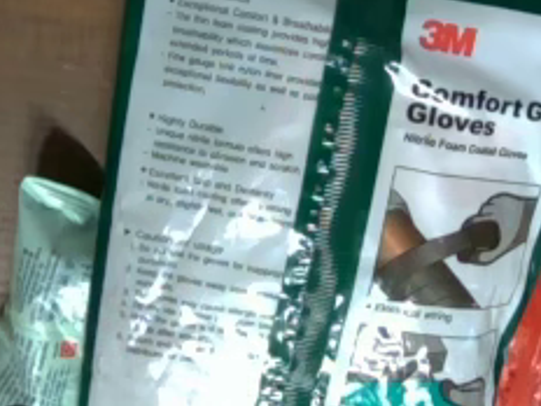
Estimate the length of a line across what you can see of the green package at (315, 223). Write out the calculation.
Physical size ≈ 13.1 cm
Edge pixels: (108, 180), (535, 269)
Apparent size = √((535 - 108)² + (269 - 180)²) = 436 px
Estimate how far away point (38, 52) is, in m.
0.233
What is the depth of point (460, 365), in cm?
22.9
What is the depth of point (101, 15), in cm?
23.4
